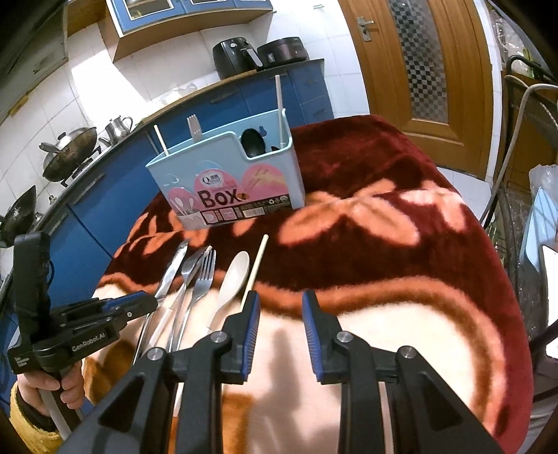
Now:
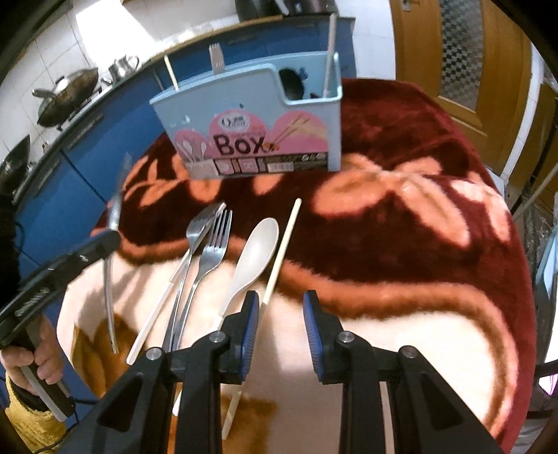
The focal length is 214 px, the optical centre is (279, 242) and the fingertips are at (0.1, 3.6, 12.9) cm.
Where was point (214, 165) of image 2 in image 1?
[201, 216]
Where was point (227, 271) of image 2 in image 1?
[214, 295]
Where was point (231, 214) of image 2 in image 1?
[215, 253]
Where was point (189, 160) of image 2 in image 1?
[181, 213]
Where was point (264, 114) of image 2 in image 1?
[233, 171]
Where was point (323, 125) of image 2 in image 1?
[280, 173]
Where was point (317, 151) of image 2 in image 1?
[280, 194]
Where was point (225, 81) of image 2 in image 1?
[201, 146]
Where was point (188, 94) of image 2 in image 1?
[175, 158]
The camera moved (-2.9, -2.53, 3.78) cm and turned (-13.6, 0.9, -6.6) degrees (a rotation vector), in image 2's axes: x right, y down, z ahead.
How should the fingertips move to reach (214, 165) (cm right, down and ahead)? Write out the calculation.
In image 1: (201, 216)
Lens distortion: small
With the camera's turn undone = (201, 216) rotated by (13.6, -0.9, 6.6) degrees = (199, 152)
Disparity in x = 199 - 214 = -15 px
Pixels from centre = 199 - 279 = -80 px
Depth = (focal length * move right - pixels from centre * move ahead) / disparity = (214 * (-2.9) - (-80) * 3.78) / (-15) = (-620.6 - (-302.4)) / (-15) = -318.2 / (-15) = 21.2 cm
Right of the camera: about -7.1 cm
Down from the camera: about -8.3 cm
From the fingertips = (right, down, depth) - fingertips = (-7.1, -8.3, 21.2) - (0.1, 3.6, 12.9) = (-7.2, -11.9, 8.3) cm
Between the fingers? no
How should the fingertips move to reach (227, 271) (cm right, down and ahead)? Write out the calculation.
In image 1: (214, 295)
Lens distortion: too large to triangulate
Depth by eye: about 16.1 cm
Right of the camera = (x - centre x) * depth / focal length = (227 - 279) * 16.1 / 214 = -3.9 cm
Down from the camera = (y - centre y) * depth / focal length = (271 - 242) * 16.1 / 214 = 2.2 cm
From the fingertips = (right, down, depth) - fingertips = (-3.9, 2.2, 16.1) - (0.1, 3.6, 12.9) = (-4.0, -1.4, 3.2) cm
Between the fingers? no
